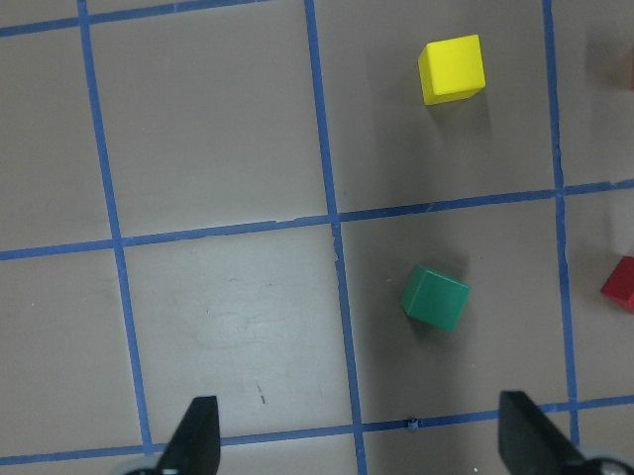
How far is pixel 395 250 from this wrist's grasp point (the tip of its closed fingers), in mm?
356

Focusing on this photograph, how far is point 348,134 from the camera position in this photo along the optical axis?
1.627 feet

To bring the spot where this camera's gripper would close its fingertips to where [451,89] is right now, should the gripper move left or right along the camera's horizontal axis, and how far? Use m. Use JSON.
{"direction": "right", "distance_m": 0.113}

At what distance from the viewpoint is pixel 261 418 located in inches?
20.75

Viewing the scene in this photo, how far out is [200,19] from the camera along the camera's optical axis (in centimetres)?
48.8

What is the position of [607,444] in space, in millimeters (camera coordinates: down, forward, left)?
(234, 520, -328)

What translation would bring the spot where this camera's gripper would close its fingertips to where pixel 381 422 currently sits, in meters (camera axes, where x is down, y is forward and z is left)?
(0.151, 0.363, -0.058)

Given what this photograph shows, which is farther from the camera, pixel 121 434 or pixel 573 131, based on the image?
pixel 121 434

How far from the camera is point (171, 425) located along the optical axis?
20.87 inches

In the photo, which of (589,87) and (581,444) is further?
(581,444)

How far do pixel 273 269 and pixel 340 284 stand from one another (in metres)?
0.076

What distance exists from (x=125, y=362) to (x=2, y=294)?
15.9cm

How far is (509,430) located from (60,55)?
0.554 meters

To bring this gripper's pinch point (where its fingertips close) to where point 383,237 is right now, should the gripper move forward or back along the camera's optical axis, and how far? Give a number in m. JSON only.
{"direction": "forward", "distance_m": 0.345}

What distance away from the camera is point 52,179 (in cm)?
50.7

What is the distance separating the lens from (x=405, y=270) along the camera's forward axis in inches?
19.99

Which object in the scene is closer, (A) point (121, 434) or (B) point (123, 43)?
(B) point (123, 43)

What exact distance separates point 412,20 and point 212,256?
13.10 inches

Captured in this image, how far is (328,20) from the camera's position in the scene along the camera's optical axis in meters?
0.486

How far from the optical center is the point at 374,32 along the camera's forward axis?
48.6cm

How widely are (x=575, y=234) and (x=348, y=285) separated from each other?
0.830ft

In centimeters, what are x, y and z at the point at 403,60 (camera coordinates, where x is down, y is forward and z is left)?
(-19.0, 48.7, -8.9)

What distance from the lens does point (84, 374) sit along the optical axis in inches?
20.73

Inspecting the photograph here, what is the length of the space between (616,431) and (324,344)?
0.346 meters

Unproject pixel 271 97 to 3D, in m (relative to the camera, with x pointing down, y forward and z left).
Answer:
(-0.153, 0.494, 0.051)
